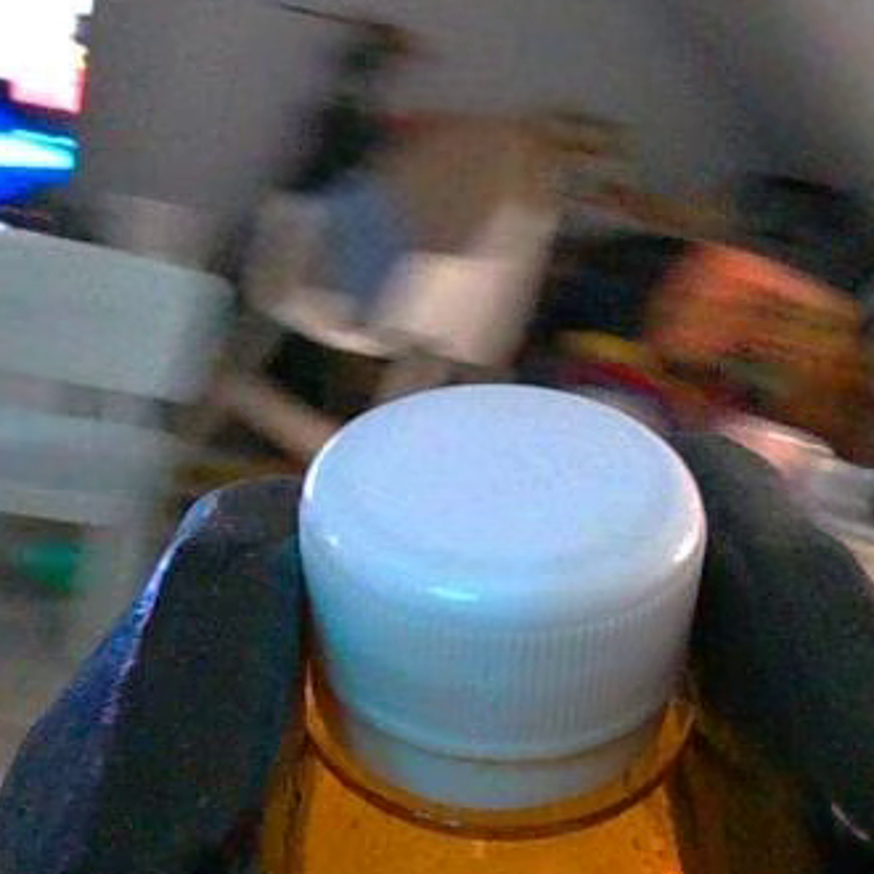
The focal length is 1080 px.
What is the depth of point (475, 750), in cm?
6.9
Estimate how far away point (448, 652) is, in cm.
6.6
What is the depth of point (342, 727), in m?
0.072
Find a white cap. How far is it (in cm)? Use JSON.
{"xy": [504, 538], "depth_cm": 6.9}
